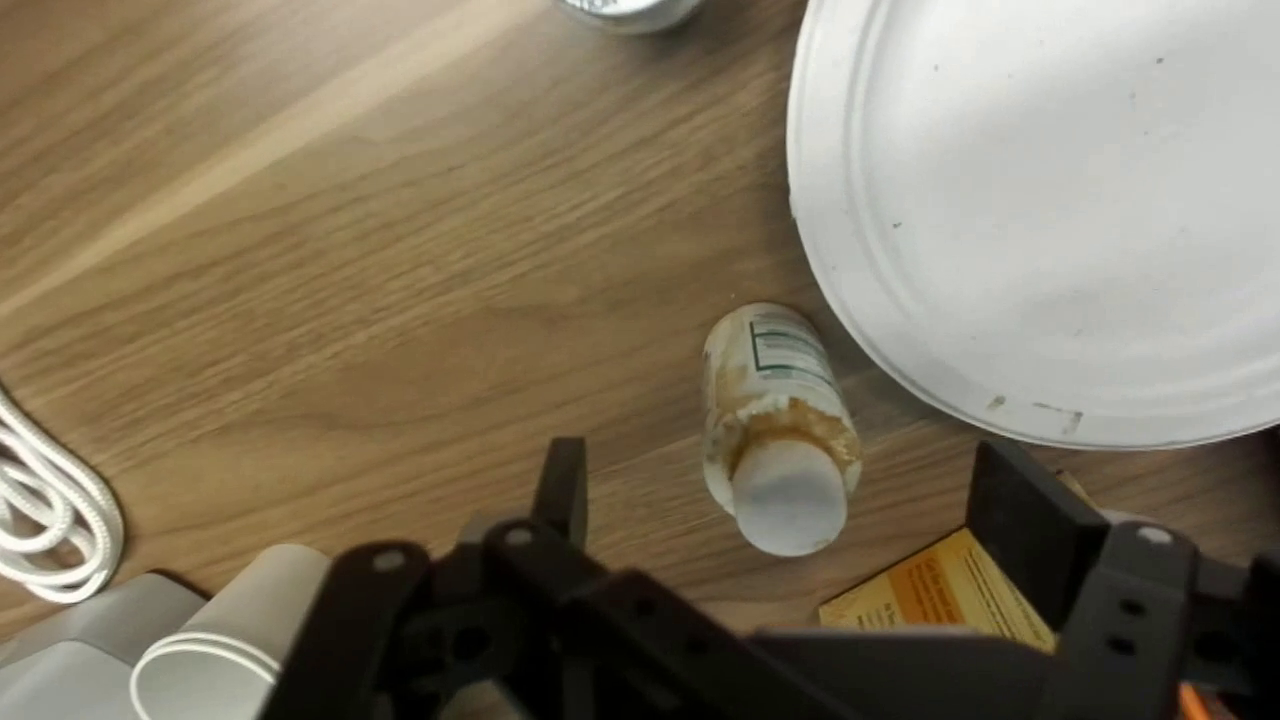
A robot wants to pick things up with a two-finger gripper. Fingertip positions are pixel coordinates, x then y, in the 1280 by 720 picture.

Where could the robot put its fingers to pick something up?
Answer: [[678, 458], [878, 427]]

